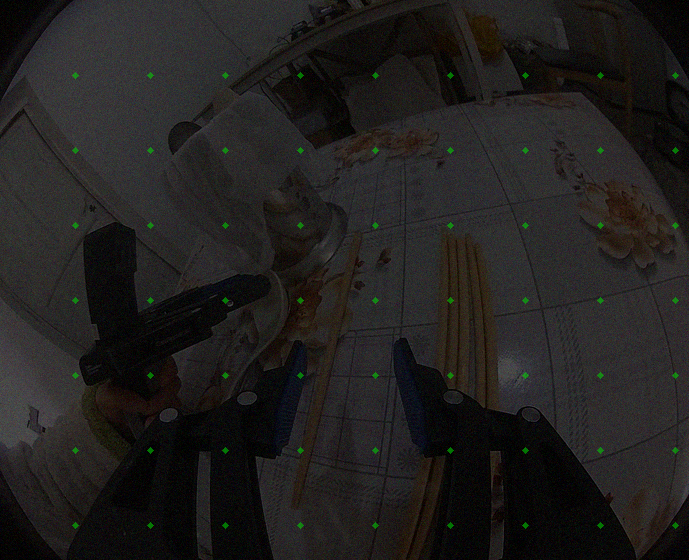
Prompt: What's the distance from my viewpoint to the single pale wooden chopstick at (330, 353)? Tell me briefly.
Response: The camera is 19.0 cm from the single pale wooden chopstick at (330, 353).

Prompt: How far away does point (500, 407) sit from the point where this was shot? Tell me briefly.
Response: 11.8 cm or so.

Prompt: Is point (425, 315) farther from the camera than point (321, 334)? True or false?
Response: False.

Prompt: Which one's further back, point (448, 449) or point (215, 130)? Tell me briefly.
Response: point (215, 130)

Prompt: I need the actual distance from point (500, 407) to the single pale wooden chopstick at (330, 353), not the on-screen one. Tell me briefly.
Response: About 12.3 cm, straight-line.

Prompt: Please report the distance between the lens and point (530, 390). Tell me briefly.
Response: About 11.4 cm from the camera.

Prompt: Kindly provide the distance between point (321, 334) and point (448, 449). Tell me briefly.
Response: Just about 15.2 cm.

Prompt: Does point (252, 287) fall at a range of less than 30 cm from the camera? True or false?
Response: True.

